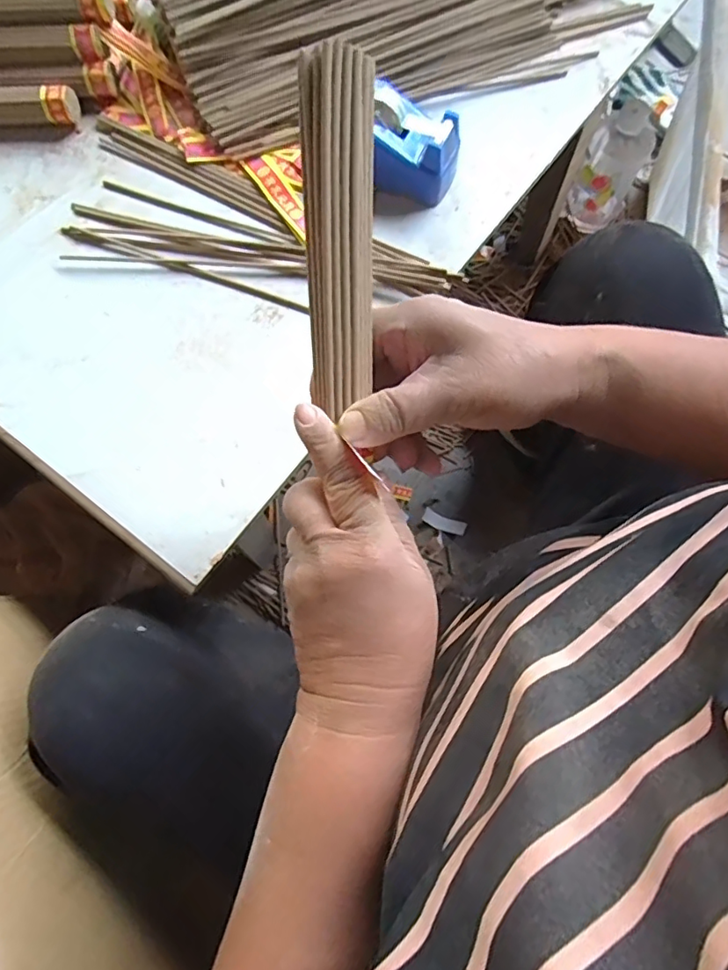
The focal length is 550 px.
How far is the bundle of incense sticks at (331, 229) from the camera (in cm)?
23.1
